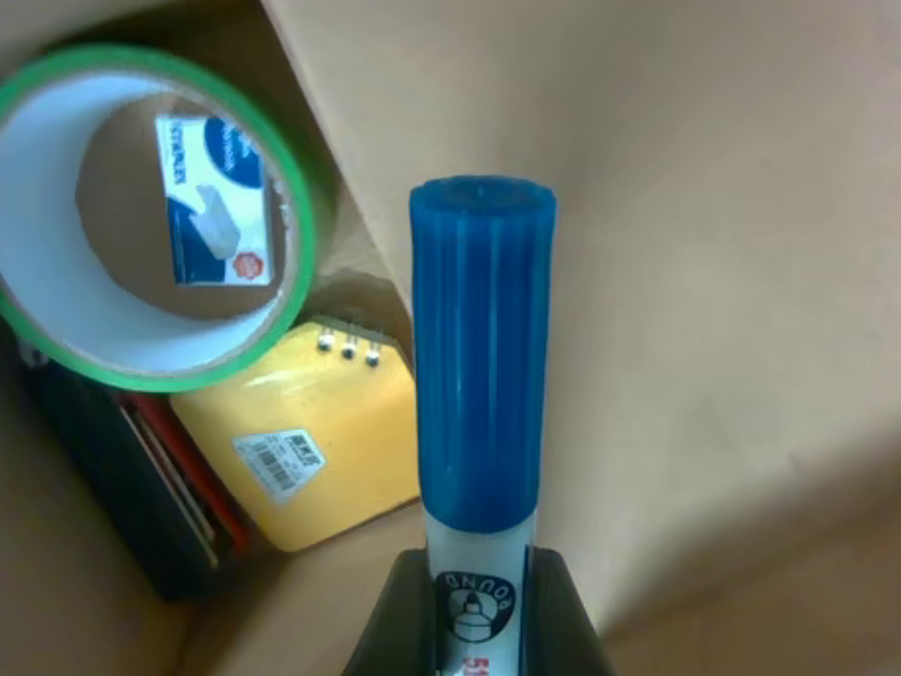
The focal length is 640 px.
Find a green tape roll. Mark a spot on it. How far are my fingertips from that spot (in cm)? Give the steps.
Where the fingertips would meet: at (481, 580), depth ~ 9.5 cm
Green tape roll: at (140, 347), depth ~ 19.2 cm
Forward = object depth - fingertip depth = 19.2 - 9.5 = 9.7 cm
Right of the fingertips ~ -10.3 cm
Down from the fingertips ~ -3.4 cm
Straight-line distance = sqrt(forward**2 + right**2 + down**2) = sqrt(9.7**2 + (-10.3)**2 + (-3.4)**2) = 14.6 cm
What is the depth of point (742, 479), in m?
0.157
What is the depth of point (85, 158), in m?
0.197
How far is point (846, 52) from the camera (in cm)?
12.8
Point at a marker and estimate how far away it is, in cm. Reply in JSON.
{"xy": [482, 217], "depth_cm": 6.3}
